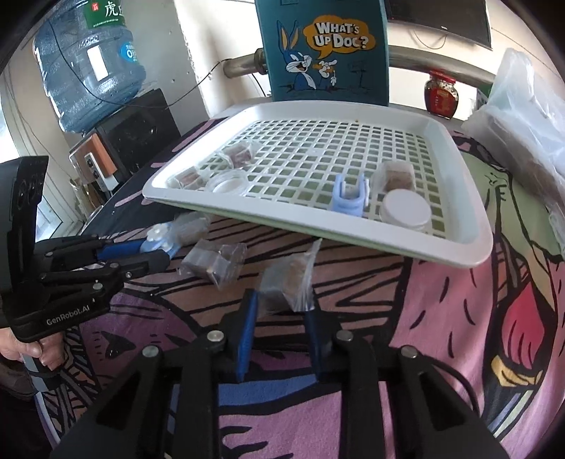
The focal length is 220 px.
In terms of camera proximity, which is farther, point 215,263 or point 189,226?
point 189,226

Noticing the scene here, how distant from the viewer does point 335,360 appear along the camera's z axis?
0.07m

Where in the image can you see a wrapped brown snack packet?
(287,282)

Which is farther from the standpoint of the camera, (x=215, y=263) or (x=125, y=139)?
(x=125, y=139)

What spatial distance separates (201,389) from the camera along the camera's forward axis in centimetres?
5.0

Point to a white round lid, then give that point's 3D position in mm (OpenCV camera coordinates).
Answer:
[405, 210], at (86, -19, 130)

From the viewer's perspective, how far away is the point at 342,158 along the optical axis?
20.5 centimetres

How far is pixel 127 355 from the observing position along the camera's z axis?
4.50 inches

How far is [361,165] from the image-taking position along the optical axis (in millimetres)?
192

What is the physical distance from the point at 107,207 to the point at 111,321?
219mm

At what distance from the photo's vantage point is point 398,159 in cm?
19.2

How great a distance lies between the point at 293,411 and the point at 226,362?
5.6 centimetres

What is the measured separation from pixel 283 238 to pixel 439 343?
0.434 ft

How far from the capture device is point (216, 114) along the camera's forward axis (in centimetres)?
46.0

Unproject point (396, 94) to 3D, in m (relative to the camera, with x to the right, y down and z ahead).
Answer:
(0.321, -0.396, 0.433)

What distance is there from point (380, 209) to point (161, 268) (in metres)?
0.17

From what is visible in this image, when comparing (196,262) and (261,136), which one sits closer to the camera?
(196,262)

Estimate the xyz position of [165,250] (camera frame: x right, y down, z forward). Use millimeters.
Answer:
(-93, 10, 158)

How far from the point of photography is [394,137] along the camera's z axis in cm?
22.6
